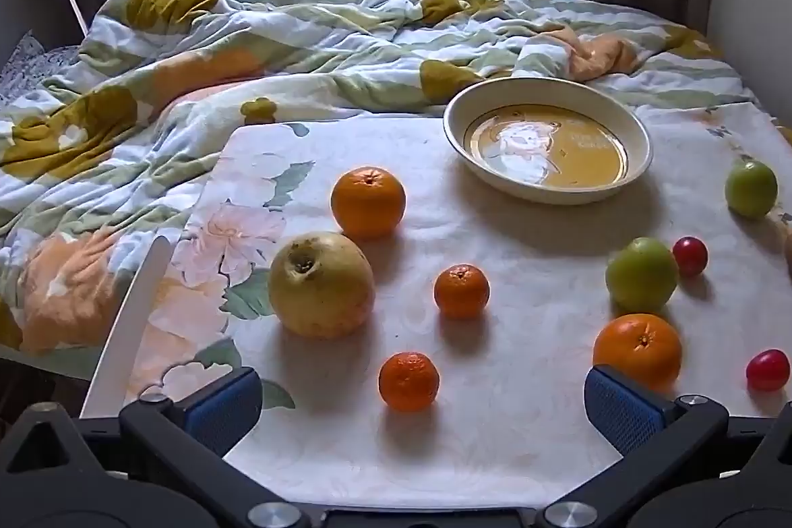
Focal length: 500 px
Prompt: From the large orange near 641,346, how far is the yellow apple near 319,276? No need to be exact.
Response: 20 centimetres.

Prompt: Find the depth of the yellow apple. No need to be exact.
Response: 30 centimetres.

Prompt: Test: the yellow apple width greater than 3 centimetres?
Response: Yep.

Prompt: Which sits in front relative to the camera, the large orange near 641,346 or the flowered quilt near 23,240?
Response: The large orange.

